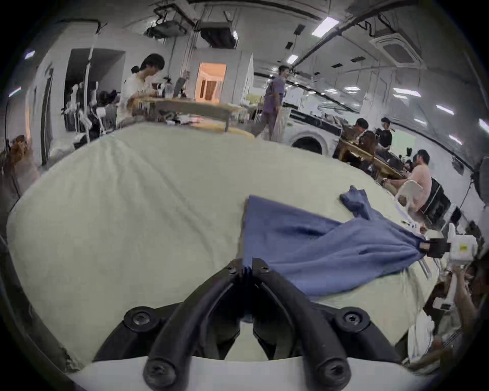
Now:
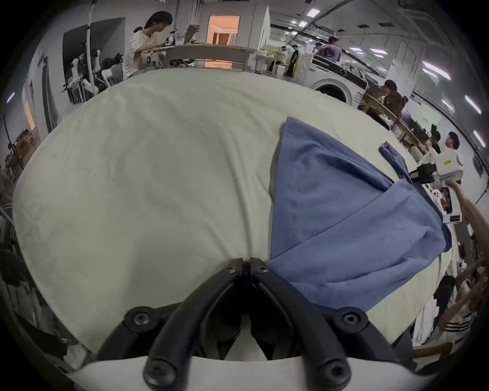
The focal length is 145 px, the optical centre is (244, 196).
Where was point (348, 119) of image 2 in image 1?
[321, 182]
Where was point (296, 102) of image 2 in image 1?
[272, 176]
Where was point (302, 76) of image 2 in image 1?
[280, 131]
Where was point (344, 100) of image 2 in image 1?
[319, 150]
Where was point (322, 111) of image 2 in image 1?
[296, 183]
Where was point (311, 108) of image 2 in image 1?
[286, 181]
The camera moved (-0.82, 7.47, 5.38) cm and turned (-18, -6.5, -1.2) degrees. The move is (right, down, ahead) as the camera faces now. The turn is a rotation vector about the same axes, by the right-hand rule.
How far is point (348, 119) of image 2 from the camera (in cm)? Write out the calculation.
In image 1: (321, 182)
Lens distortion: too large to triangulate
Depth ≈ 38.4 cm
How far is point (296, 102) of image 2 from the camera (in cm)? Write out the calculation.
In image 1: (272, 176)
Lens distortion: too large to triangulate
Depth ≈ 33.8 cm
